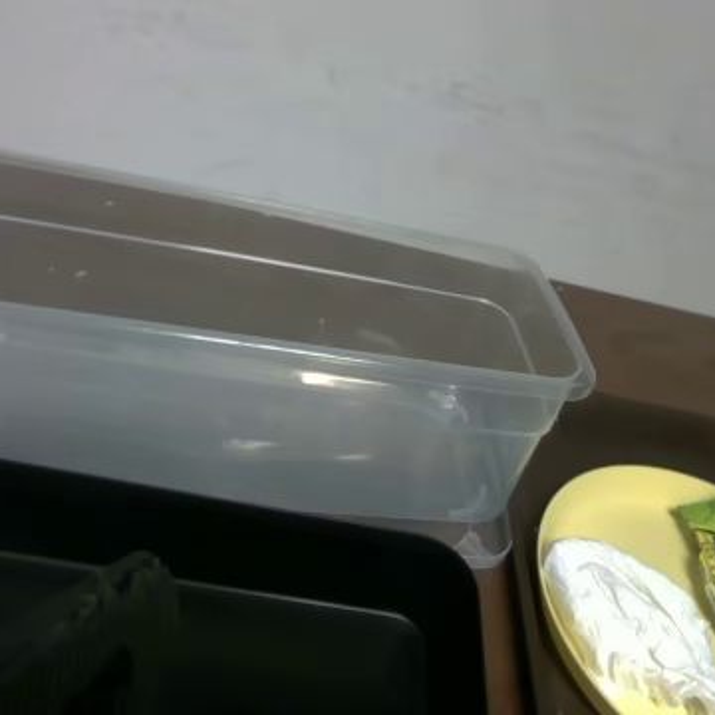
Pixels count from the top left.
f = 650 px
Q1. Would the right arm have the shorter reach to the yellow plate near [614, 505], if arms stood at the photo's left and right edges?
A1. Yes.

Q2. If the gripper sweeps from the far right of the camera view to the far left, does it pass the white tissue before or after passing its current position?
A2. Before.

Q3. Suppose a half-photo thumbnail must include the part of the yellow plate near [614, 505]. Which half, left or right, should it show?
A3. Right.

